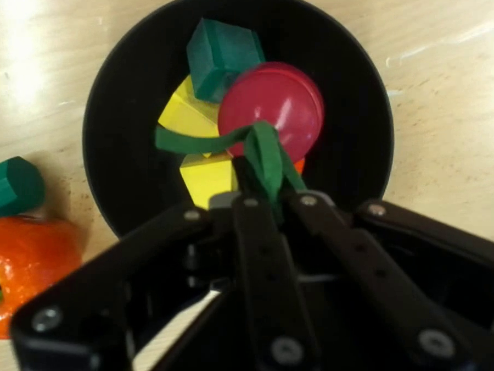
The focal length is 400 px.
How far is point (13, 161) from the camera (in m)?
0.30
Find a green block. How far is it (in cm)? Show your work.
Location: (225, 57)
Edges: (213, 103), (233, 25)
Size in the image = √((233 − 213)² + (103 − 25)²) = 81 px
Actual size ≈ 4.6 cm
Depth = focal length × actual size ÷ size in the image = 400 × 4.6 ÷ 81 = 22.7 cm
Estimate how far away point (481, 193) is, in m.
0.28
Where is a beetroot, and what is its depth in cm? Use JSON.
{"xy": [275, 101], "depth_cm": 21.0}
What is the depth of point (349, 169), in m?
0.24
